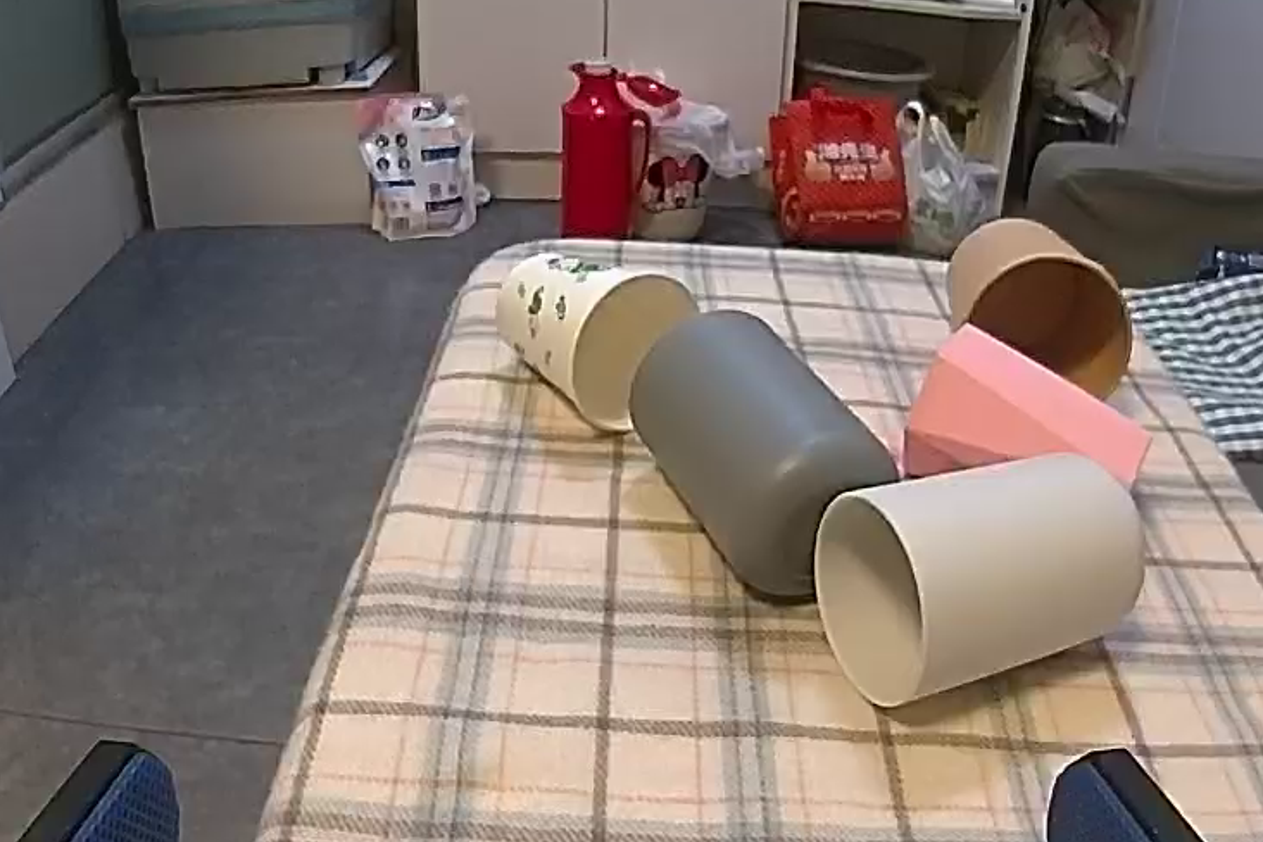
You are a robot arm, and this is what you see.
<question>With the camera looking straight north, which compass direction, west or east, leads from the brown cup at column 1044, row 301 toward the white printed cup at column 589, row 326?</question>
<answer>west</answer>
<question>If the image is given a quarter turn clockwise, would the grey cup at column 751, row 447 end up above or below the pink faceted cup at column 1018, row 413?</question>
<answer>above</answer>
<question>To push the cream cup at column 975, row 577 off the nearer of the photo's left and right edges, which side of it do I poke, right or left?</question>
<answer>left</answer>
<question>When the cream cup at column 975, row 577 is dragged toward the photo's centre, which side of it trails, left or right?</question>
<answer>right</answer>
